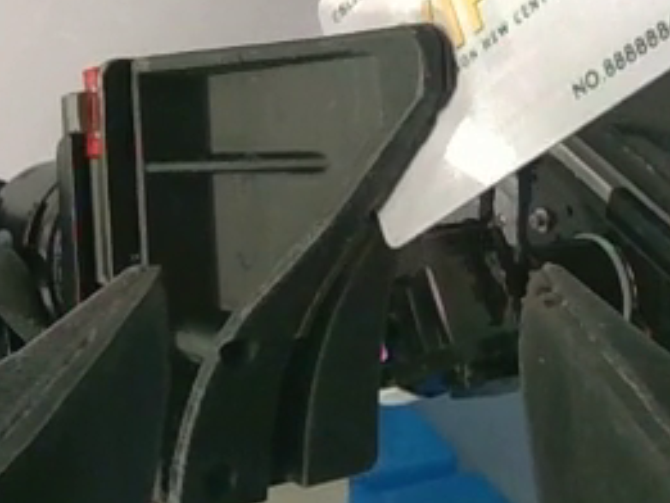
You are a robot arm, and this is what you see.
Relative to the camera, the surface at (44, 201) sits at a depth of 31.1 cm.
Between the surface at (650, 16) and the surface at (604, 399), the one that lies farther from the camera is the surface at (650, 16).
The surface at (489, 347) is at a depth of 53.9 cm.
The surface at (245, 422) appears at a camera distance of 24.4 cm.
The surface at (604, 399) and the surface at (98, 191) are 17.1 cm apart.
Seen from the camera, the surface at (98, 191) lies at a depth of 24.8 cm.
